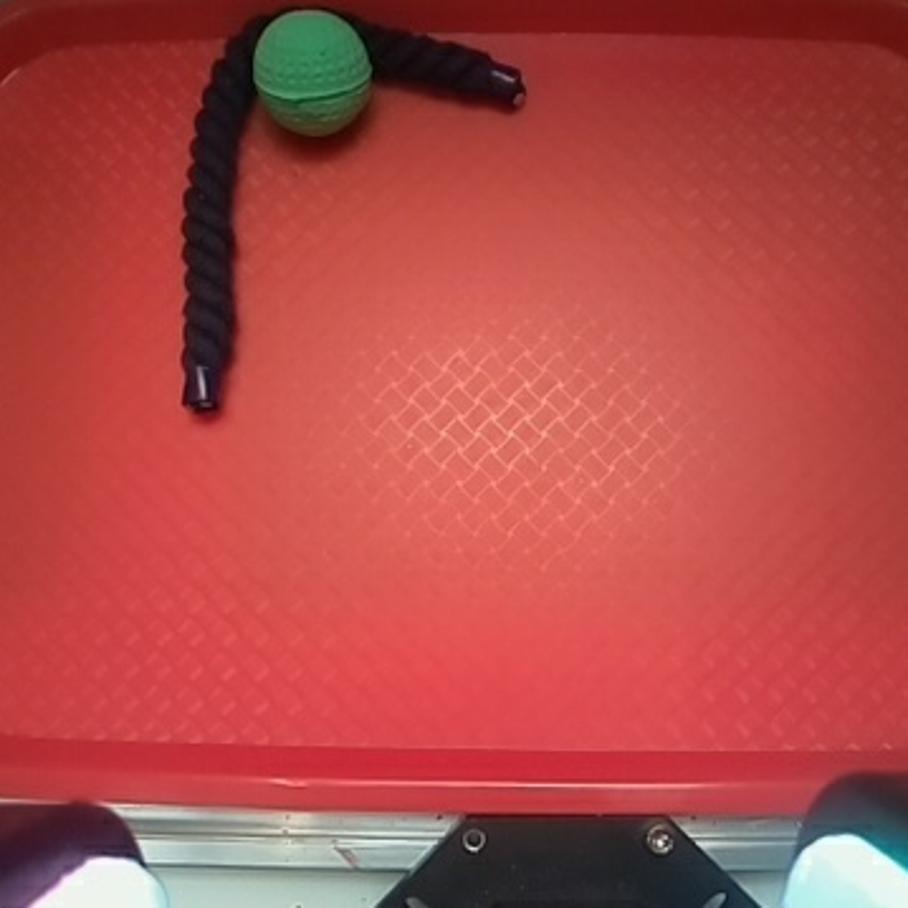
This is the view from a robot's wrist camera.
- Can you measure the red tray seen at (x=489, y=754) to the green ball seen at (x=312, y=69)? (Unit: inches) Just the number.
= 10.1
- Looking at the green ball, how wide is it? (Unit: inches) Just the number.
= 1.7
